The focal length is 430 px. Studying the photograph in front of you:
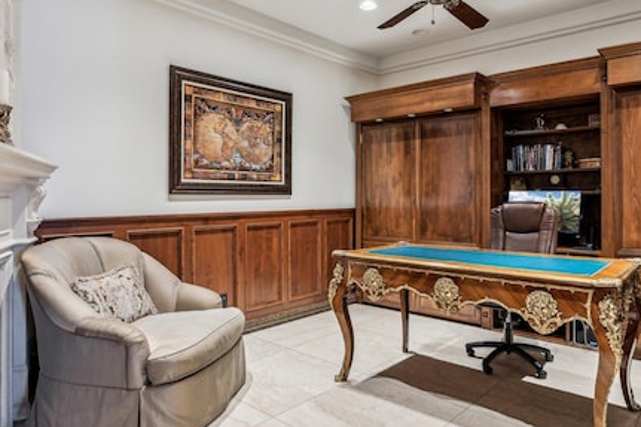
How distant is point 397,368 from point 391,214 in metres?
2.12

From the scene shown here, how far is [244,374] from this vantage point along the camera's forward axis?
300 centimetres

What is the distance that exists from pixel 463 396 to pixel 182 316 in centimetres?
183

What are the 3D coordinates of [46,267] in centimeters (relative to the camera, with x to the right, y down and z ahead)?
(-147, 28, 253)

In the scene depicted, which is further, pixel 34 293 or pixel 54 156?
pixel 54 156

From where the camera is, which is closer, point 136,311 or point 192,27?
point 136,311

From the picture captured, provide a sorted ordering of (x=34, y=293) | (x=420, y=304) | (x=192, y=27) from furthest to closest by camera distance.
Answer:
(x=420, y=304)
(x=192, y=27)
(x=34, y=293)

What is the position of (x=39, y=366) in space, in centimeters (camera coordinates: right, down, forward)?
(-155, 85, 263)

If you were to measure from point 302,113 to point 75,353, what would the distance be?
3.13 m

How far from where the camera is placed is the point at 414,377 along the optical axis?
304 centimetres

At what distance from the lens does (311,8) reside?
4.00 m

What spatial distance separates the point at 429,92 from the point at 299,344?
277 centimetres

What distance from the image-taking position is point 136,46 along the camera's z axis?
346cm

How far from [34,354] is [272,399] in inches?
56.3

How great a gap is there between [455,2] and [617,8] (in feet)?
6.36

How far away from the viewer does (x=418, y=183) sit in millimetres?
4730

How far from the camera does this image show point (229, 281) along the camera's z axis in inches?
159

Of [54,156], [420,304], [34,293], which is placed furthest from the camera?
[420,304]

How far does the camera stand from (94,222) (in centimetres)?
325

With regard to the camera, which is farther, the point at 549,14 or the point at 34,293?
the point at 549,14

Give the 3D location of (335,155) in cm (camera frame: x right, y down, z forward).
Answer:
(19, -69, 508)

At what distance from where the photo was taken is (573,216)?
378 cm

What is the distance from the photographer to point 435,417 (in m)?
2.48
